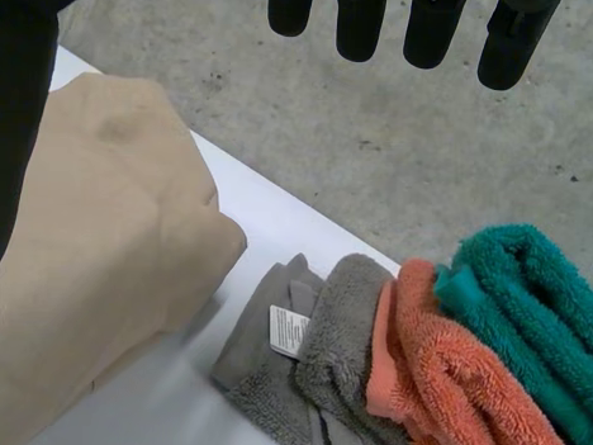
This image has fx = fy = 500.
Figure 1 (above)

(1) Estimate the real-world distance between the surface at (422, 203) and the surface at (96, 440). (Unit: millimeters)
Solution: That's roughly 516 mm.
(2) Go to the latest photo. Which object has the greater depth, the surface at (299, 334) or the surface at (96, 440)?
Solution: It's the surface at (299, 334).
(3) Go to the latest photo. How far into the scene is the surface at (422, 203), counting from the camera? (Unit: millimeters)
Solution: 648 mm.
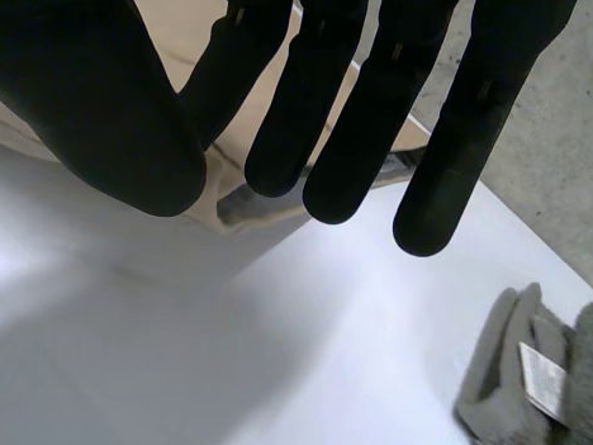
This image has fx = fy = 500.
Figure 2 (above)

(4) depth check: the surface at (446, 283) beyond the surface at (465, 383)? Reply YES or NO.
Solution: YES.
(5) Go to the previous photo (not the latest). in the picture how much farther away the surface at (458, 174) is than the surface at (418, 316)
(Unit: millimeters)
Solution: Approximately 359 mm.
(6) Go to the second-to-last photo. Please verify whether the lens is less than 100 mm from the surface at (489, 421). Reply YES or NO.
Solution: NO.
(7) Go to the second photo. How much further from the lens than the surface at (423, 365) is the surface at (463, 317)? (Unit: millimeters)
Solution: Roughly 65 mm farther from the camera.
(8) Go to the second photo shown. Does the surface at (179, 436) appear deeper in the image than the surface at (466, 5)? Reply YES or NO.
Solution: NO.
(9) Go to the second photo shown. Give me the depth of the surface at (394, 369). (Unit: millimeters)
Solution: Its depth is about 239 mm.
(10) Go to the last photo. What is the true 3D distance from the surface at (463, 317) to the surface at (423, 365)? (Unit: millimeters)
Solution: 77 mm or so.
